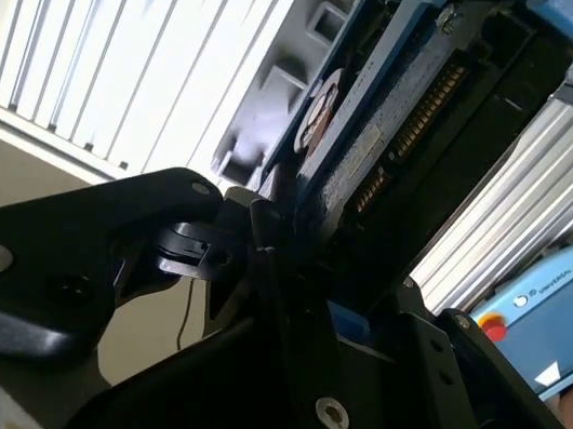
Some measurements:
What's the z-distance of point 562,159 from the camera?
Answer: About 478 millimetres.
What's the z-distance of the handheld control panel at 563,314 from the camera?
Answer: About 530 millimetres.
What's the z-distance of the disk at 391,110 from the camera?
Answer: About 103 millimetres.
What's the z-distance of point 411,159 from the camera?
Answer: About 95 millimetres.
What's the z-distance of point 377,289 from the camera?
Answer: About 106 millimetres.
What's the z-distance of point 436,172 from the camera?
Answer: About 93 millimetres.
